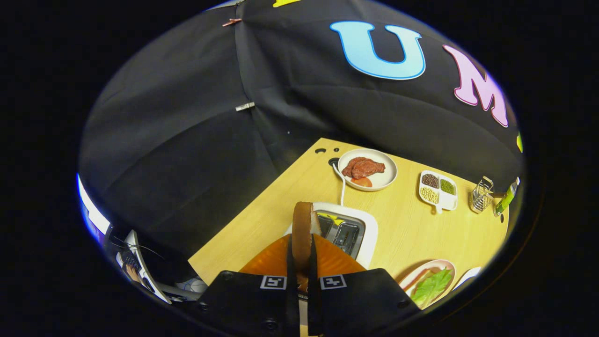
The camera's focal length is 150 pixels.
depth of the white toaster located at column 362, row 234
Answer:
182 millimeters
At what distance from the camera does pixel column 276, row 63 appear?
Answer:
547 millimeters
please estimate depth for the white plate located at column 384, row 178
Answer:
472 millimeters
Where along the depth axis is pixel column 368, row 154, counting from the camera?
Answer:
559 millimeters
From where the camera sits, does pixel column 404, row 169 lie nearer than pixel column 239, row 163?
Answer:
yep
the depth at pixel column 172, row 153?
Answer:
489 millimeters
Is pixel column 204, row 102 located more distant from the camera compared to pixel column 279, row 228?
Answer:
yep
